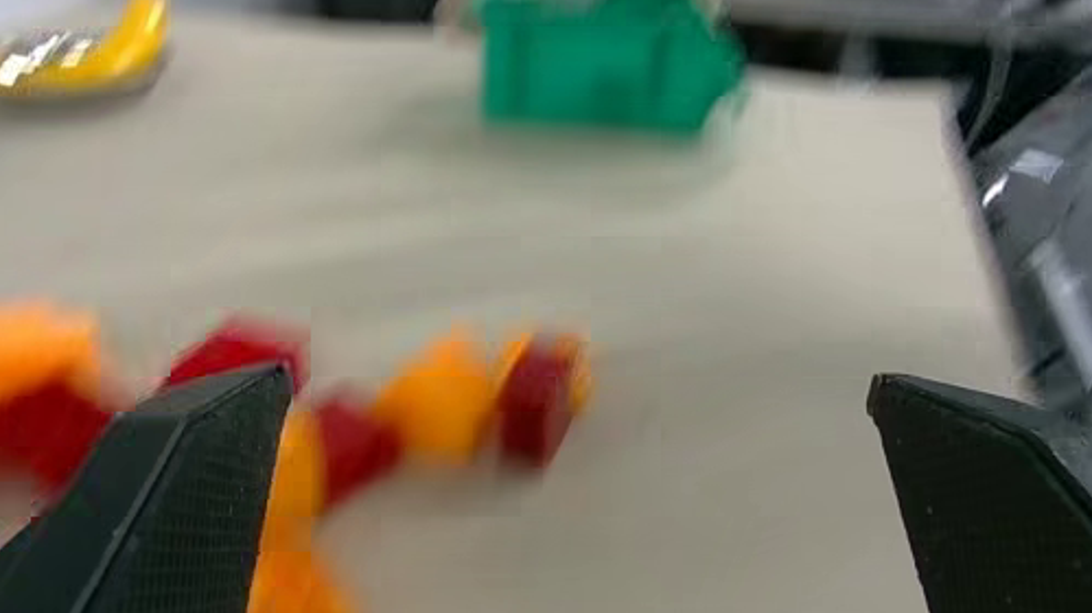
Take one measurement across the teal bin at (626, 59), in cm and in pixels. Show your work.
Actual size ≈ 15.5 cm
Opposite edges: (484, 59), (742, 59)
Size in the image = 742 - 484 = 258 px
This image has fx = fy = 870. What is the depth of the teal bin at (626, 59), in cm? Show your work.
Depth = focal length × actual size / size in the image = 870 × 15.5 / 258 = 52.3 cm
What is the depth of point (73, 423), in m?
0.253
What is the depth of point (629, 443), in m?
0.286
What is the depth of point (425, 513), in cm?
25.4
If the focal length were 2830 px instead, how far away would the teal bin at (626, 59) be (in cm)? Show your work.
Depth = focal length × actual size / size in the image = 2830 × 15.5 / 258 = 170.0 cm
